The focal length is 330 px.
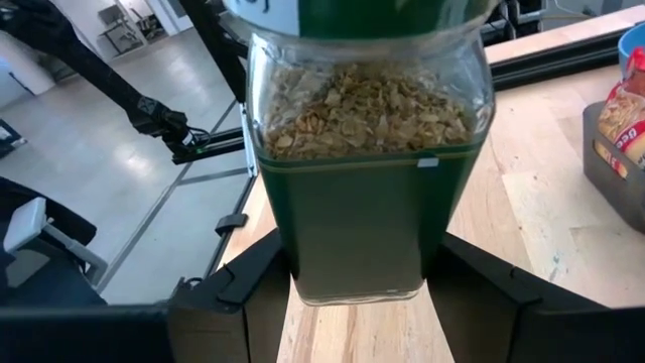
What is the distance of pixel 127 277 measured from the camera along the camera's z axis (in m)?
1.795

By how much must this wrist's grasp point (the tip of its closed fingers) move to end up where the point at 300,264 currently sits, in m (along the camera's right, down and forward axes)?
(-0.017, 0.004, -0.019)

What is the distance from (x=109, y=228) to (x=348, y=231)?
2.648 m

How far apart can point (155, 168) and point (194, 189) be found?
2.210 ft

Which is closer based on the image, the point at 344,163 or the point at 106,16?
the point at 344,163

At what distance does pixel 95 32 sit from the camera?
4.143 m

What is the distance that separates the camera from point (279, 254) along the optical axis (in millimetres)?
84

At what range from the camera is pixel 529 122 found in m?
0.493

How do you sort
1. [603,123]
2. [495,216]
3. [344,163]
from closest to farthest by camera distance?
1. [344,163]
2. [603,123]
3. [495,216]

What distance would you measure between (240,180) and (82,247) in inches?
39.98

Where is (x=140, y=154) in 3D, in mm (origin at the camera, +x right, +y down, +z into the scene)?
(-1703, -265, 3004)

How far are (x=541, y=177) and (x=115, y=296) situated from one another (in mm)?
1994

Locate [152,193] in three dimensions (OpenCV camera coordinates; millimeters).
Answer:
(-1273, 73, 2407)

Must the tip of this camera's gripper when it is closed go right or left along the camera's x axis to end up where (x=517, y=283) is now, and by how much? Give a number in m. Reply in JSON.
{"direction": "right", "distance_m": 0.029}

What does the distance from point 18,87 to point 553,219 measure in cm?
592.5

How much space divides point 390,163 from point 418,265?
0.136 ft

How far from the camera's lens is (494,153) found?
473 mm

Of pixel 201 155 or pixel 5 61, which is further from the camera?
pixel 5 61

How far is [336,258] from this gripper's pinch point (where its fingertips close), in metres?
0.023

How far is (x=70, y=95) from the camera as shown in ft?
14.391

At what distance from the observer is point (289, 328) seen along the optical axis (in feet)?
1.277

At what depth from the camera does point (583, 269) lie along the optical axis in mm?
317

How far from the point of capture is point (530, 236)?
0.361m

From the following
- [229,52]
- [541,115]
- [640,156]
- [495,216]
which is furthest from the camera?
[229,52]

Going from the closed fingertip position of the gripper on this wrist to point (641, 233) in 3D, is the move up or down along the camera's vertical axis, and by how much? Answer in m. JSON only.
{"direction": "down", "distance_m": 0.032}

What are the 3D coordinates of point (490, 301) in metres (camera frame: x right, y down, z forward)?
(0.034, 0.025, 0.067)

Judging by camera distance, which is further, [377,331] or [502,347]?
[377,331]
